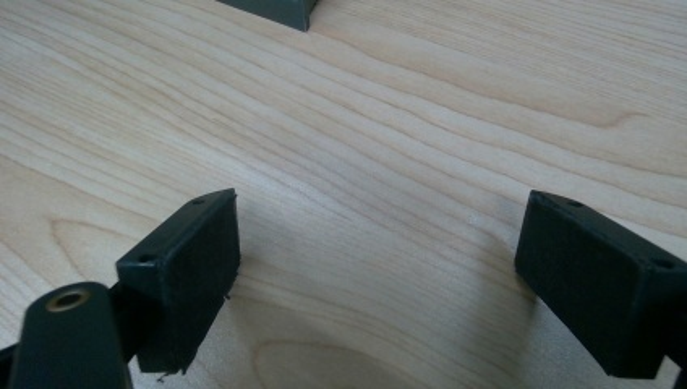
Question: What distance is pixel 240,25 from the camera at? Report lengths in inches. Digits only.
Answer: 6.0

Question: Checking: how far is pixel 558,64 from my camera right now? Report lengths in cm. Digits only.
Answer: 14.0

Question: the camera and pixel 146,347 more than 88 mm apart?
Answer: No

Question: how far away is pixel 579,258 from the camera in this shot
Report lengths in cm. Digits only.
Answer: 6.9

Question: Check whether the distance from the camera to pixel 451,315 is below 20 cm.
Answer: Yes

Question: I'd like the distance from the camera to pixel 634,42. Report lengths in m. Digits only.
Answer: 0.145

